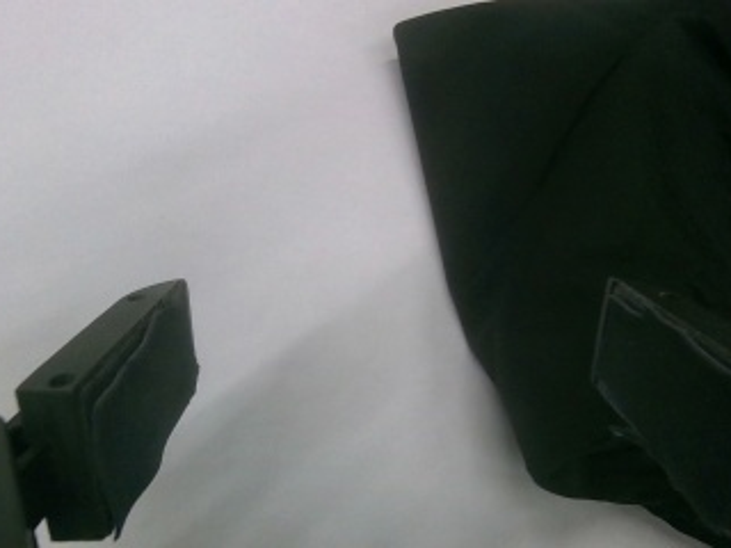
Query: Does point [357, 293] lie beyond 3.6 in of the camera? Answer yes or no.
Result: Yes.
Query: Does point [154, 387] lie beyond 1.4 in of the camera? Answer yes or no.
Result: Yes.
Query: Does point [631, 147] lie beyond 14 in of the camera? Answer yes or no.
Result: No.
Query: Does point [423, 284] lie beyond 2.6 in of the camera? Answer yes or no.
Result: Yes.
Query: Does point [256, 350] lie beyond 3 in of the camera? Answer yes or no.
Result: Yes.
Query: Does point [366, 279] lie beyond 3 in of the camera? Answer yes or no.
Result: Yes.
